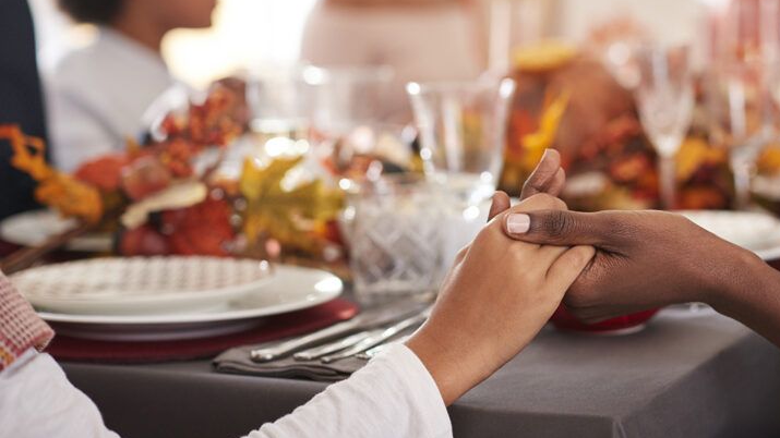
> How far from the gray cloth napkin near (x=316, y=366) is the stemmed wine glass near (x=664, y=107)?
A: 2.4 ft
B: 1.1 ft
A
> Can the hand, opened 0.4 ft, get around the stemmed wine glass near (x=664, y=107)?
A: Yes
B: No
A
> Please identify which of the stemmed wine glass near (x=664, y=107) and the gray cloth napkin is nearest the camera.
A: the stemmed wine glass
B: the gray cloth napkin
B
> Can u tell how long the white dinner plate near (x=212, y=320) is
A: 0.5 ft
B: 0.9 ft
B
